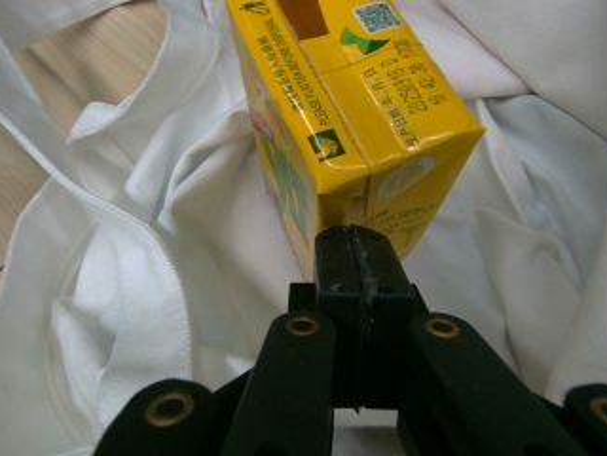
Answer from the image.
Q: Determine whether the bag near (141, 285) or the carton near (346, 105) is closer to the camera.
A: The carton is closer to the camera.
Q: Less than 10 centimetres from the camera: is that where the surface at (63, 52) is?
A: no
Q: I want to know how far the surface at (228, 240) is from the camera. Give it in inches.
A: About 7.4 inches from the camera.
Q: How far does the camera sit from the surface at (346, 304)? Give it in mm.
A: Around 75 millimetres.
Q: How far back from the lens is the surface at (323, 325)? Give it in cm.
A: It's 7.0 centimetres away.
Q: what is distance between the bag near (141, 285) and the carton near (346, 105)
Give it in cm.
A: Best guess: 9.5 centimetres.
